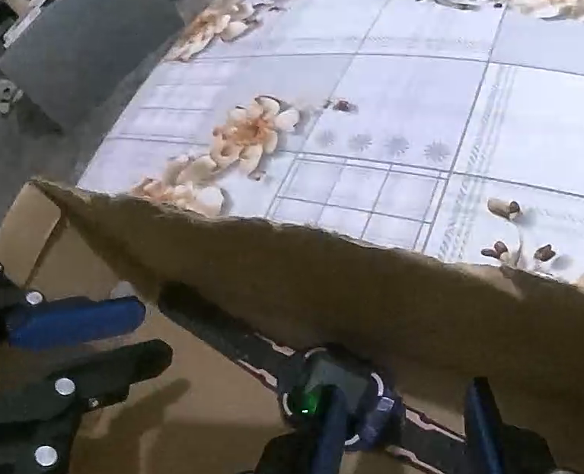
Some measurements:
Q1. the depth at the floral tablecloth at (521,85)?
1: 26 centimeters 2: 13 centimeters 3: 52 centimeters
A1. 1

Q2. Determine the distance from the surface at (154,4) to the floral tablecloth at (521,85).
1: 247 centimeters 2: 149 centimeters 3: 677 centimeters 4: 409 centimeters
A2. 2

Q3. Give me the range from the camera to the surface at (376,392).
1: 19 centimeters 2: 10 centimeters 3: 35 centimeters 4: 5 centimeters
A3. 1

Q4. How far does the surface at (47,113) lie from the point of view of this shot?
1: 66 centimeters 2: 137 centimeters 3: 32 centimeters
A4. 2

Q5. What's the as-the-crow-flies distance from the surface at (376,392) to the surface at (414,211)?
1: 40 centimeters 2: 10 centimeters 3: 5 centimeters 4: 20 centimeters
A5. 2

